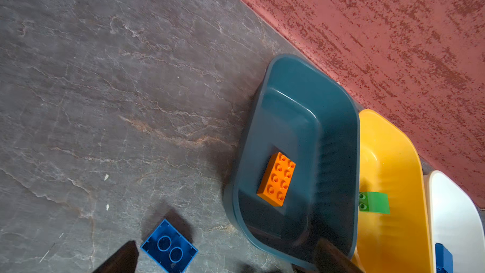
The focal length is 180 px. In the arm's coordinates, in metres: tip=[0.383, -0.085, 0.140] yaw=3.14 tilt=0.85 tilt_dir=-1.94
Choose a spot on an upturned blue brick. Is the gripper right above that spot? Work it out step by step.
Upturned blue brick: at (169, 249)
Going straight down, the gripper lands at: (181, 228)
Error right in the picture ≈ -0.014 m
Error up in the picture ≈ -0.016 m
Picture right, in the arm's axes = (cos(yaw), sin(yaw)) = (cos(3.14), sin(3.14)) = (-1.000, 0.002)
Picture up, in the arm's axes = (-sin(yaw), cos(yaw)) = (-0.002, -1.000)
Move = error right · picture right + error up · picture up = -0.014 · (-1.000, 0.002) + (-0.016) · (-0.002, -1.000) = (0.014, 0.016) m
Target = tip + move = (0.383, -0.085) + (0.014, 0.016) = (0.397, -0.069) m
Length of the move = √(0.014² + 0.016²) = 0.021 m
Lined up (within 0.02 m)? 0.021 ≥ 0.02, so no
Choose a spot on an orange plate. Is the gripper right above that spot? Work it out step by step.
Orange plate: at (277, 179)
Going straight down, the gripper lands at: (181, 228)
Error right in the picture ≈ 0.119 m
Error up in the picture ≈ 0.055 m
Picture right, in the arm's axes = (cos(yaw), sin(yaw)) = (cos(3.14), sin(3.14)) = (-1.000, 0.002)
Picture up, in the arm's axes = (-sin(yaw), cos(yaw)) = (-0.002, -1.000)
Move = error right · picture right + error up · picture up = 0.119 · (-1.000, 0.002) + 0.055 · (-0.002, -1.000) = (-0.119, -0.055) m
Target = tip + move = (0.383, -0.085) + (-0.119, -0.055) = (0.264, -0.140) m
Length of the move = √((-0.119)² + (-0.055)²) = 0.131 m
Lined up (within 0.02 m)? 0.131 ≥ 0.02, so no
